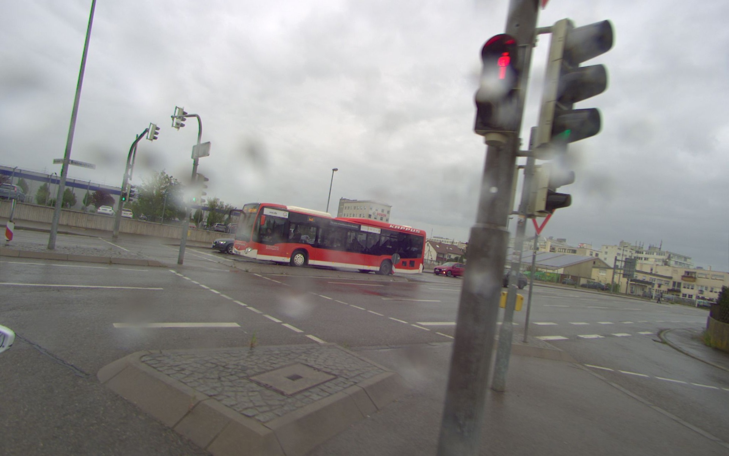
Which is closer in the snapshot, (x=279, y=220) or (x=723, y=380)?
(x=723, y=380)

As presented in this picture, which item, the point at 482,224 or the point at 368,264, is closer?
the point at 482,224

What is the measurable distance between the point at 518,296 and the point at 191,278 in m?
9.13

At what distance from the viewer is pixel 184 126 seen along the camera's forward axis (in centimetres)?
1701

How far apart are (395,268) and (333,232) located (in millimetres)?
4925

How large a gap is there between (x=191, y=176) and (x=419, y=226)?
12.1m

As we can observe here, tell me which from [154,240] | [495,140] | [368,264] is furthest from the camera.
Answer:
[154,240]

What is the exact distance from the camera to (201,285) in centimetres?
961

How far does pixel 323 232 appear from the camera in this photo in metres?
23.0

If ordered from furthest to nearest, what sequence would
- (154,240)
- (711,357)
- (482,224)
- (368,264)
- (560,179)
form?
(154,240) → (368,264) → (711,357) → (560,179) → (482,224)

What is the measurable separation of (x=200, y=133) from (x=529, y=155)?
45.8ft

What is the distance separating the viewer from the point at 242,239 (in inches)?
742

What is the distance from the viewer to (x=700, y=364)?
997 centimetres

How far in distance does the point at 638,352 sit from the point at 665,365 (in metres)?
1.67

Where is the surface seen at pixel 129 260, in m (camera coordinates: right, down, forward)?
(-7.34, 0.66, 11.62)

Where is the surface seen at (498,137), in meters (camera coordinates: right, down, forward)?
(0.83, -0.61, 2.36)

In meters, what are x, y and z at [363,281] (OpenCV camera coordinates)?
(-0.14, 1.94, 17.67)

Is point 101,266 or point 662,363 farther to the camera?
point 101,266

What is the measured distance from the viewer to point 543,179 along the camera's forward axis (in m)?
4.52

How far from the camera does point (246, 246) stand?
714 inches

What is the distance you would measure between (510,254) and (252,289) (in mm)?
8760

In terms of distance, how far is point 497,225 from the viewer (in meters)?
2.56

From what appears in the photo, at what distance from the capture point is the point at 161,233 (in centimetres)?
2703
